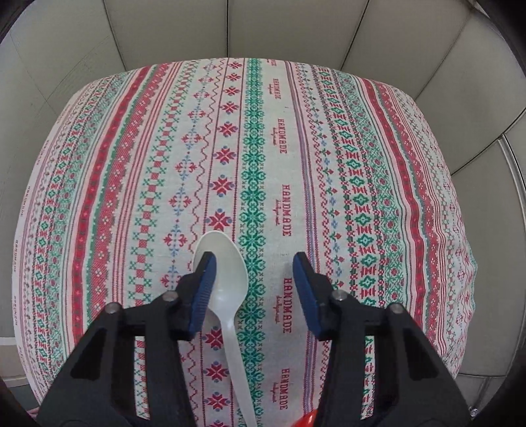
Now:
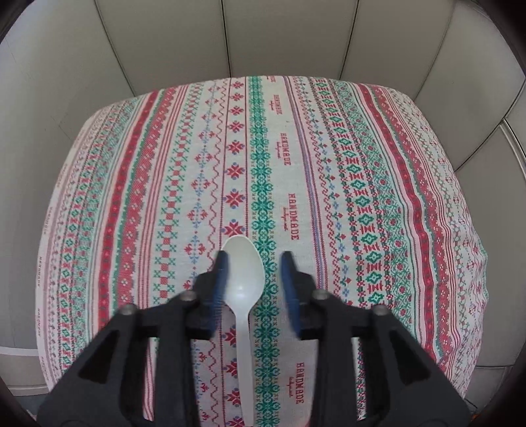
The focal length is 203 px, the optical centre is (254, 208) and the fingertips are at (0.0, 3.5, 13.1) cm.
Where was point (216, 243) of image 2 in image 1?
[199, 235]
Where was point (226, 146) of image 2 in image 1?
[217, 128]
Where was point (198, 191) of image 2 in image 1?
[183, 175]
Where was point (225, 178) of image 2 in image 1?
[213, 162]
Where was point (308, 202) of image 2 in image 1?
[304, 196]
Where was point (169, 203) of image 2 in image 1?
[150, 187]
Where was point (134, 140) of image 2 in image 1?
[119, 116]
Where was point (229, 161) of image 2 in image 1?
[220, 143]
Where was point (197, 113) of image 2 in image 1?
[189, 91]
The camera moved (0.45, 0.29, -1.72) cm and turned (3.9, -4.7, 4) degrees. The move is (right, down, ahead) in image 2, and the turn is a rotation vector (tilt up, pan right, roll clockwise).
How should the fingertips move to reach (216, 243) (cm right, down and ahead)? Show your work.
Match in image 1: (199, 235)
Lens distortion: small
With the camera's turn undone = (199, 235) rotated by (-3.9, 4.7, -4) degrees = (218, 252)
Shift in y = 252 - 243 = 9 px, too small to triangulate
Depth by eye ≈ 16.0 cm
Right of the camera ≈ -3.1 cm
Down from the camera ≈ 2.9 cm
Offset = (right, down, depth) - fingertips = (-3.1, 2.9, 16.0) - (0.0, 3.5, 13.1) = (-3.1, -0.6, 2.9) cm
Between the fingers? no
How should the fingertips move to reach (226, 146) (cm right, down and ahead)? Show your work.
Match in image 1: (217, 128)
Lens distortion: small
With the camera's turn undone = (217, 128) rotated by (-3.9, 4.7, -4) degrees = (230, 147)
Shift in x = 230 - 226 = 4 px, too small to triangulate
Depth by eye ≈ 19.6 cm
Right of the camera ≈ -2.8 cm
Down from the camera ≈ -6.2 cm
Offset = (right, down, depth) - fingertips = (-2.8, -6.2, 19.6) - (0.0, 3.5, 13.1) = (-2.8, -9.7, 6.5) cm
Between the fingers? no
